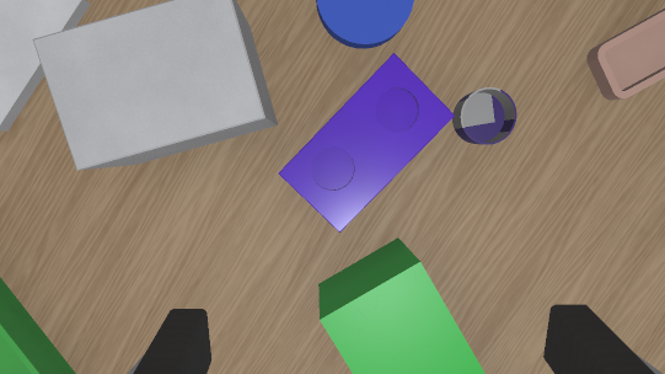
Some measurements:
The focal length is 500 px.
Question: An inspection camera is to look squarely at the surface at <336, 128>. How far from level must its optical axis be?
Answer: 90°

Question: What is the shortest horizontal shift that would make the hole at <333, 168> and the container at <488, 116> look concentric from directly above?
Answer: 9.8 centimetres

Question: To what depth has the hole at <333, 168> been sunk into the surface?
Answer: 0.5 centimetres

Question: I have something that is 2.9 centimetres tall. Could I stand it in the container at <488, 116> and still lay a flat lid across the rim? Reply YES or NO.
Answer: NO

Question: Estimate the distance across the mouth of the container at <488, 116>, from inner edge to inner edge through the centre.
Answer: 3.2 centimetres

